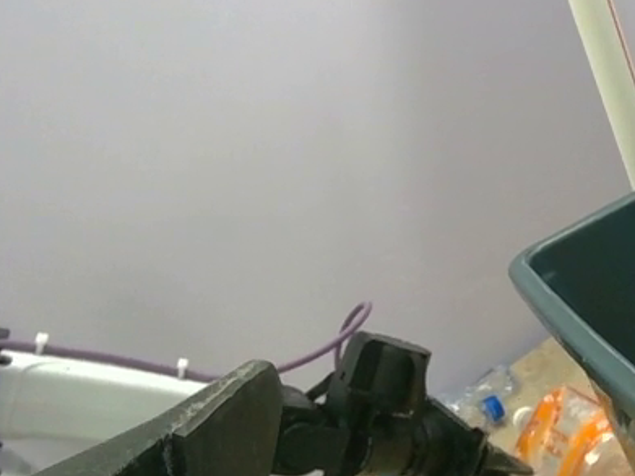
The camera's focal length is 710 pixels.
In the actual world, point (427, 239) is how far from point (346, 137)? About 175 millimetres.
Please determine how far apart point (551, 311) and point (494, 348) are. About 736 millimetres.
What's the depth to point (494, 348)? About 993 millimetres.
